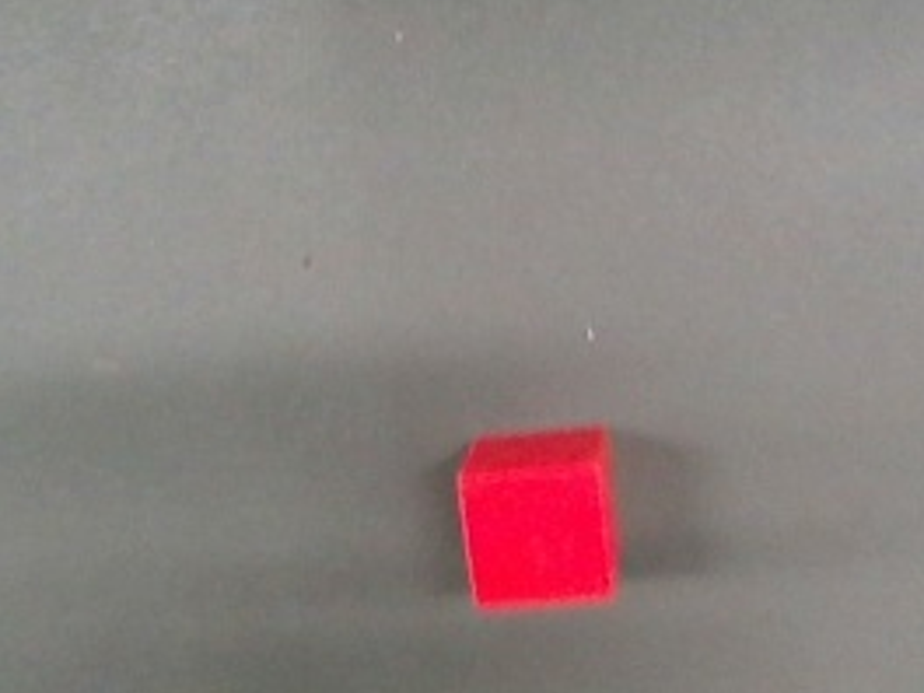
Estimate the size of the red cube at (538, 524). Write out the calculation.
Actual span ≈ 4.3 cm
Endpoints: (531, 436), (545, 603)
Span in pixels = √((545 − 531)² + (603 − 436)²) = 168 px
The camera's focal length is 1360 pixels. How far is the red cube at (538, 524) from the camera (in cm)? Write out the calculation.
Distance from the camera = focal length × actual span / span in pixels = 1360 × 4.3 / 168 = 34.8 cm
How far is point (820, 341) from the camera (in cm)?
35.5
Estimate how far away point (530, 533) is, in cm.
33.8
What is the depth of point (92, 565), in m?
0.376
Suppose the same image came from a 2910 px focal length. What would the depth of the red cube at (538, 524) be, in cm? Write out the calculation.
Distance from the camera = focal length × actual span / span in pixels = 2910 × 4.3 / 168 = 74.5 cm
